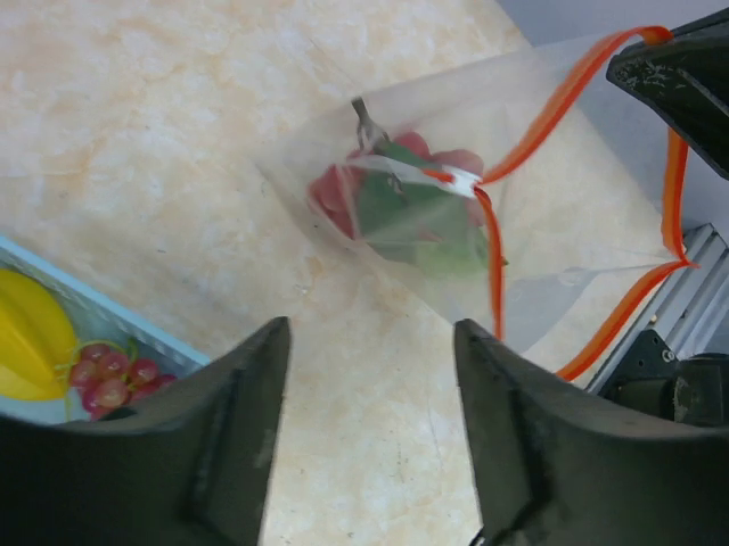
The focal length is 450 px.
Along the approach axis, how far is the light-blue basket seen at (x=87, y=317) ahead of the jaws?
98 mm
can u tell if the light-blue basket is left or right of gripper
left
